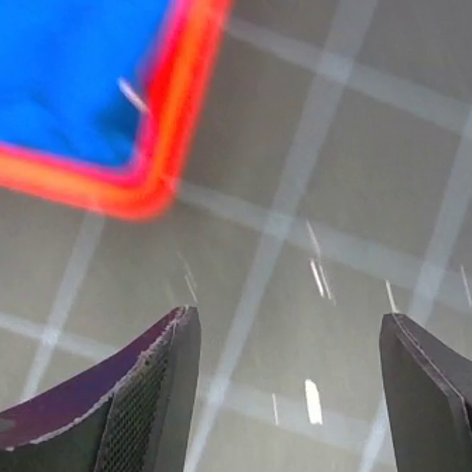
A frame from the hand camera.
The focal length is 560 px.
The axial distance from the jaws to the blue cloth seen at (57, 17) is 19 centimeters.
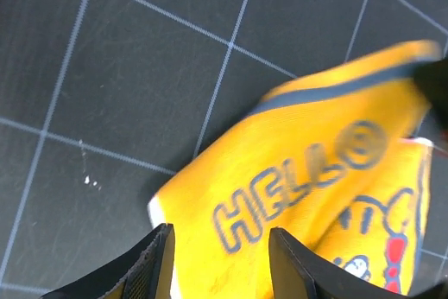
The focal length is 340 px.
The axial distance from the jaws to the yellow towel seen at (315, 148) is 13 centimeters.
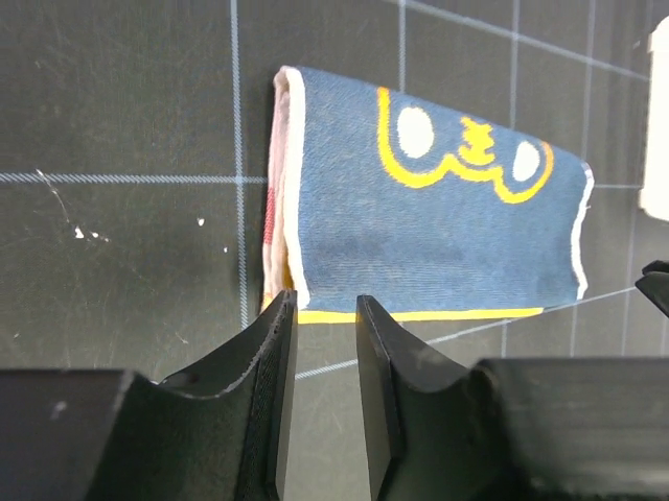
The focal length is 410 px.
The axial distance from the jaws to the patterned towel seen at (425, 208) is 9 centimeters.
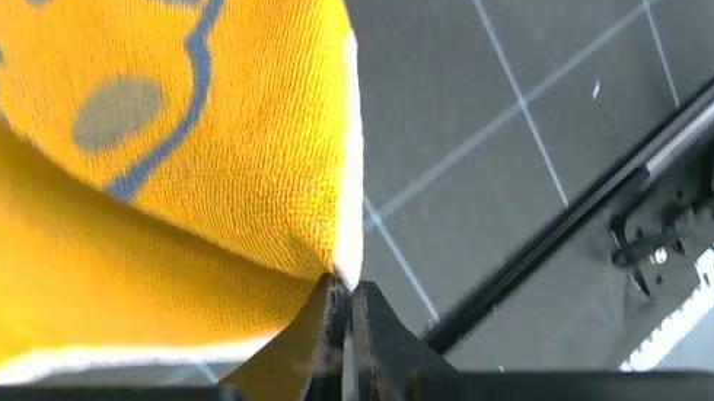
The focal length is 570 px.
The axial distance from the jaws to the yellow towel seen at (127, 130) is 6 centimeters.
